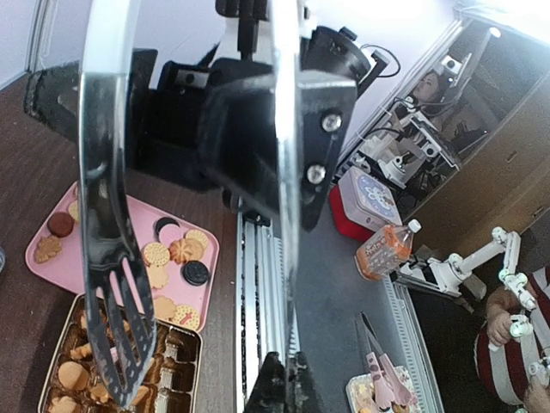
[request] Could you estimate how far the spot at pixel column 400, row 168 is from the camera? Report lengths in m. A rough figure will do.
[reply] around 1.41 m
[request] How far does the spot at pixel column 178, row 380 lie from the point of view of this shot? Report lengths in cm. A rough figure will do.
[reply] around 33 cm
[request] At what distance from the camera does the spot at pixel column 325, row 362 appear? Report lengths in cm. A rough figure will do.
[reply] around 51 cm
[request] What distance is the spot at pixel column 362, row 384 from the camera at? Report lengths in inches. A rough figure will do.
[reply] around 19 in
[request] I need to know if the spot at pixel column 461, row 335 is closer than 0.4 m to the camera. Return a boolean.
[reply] false
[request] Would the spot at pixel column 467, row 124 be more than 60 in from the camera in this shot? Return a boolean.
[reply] true
